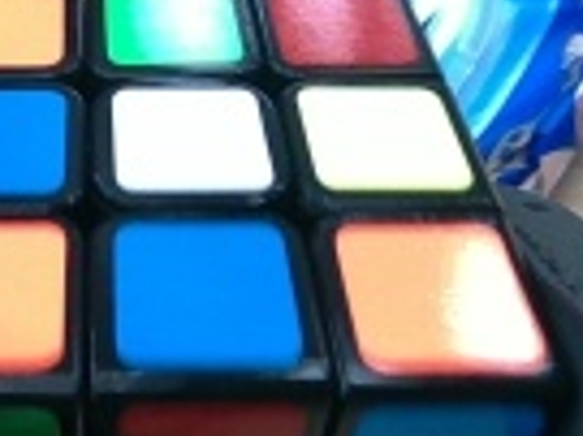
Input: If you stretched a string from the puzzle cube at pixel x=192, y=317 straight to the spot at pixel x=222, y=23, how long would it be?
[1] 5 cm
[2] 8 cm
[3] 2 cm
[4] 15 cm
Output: [1] 5 cm
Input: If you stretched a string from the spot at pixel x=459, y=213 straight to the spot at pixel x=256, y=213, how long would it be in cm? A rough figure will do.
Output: 2 cm
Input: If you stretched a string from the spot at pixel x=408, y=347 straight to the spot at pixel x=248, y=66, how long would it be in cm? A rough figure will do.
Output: 4 cm
